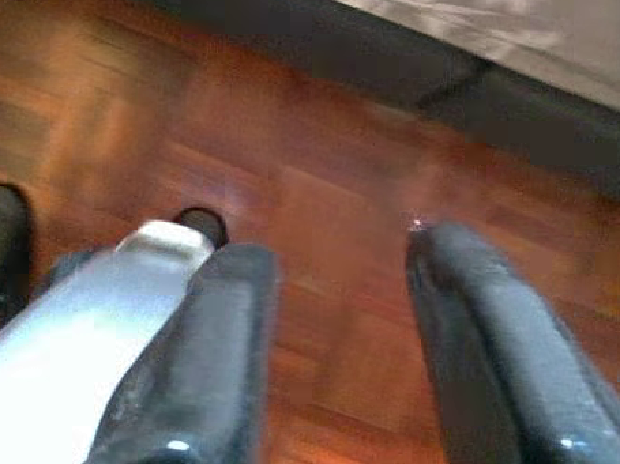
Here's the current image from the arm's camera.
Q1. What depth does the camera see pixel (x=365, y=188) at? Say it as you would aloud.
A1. Sixty-nine centimetres.

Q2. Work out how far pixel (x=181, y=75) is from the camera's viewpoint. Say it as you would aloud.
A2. Sixty-five centimetres.

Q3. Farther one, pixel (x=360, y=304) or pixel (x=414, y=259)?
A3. Pixel (x=360, y=304).

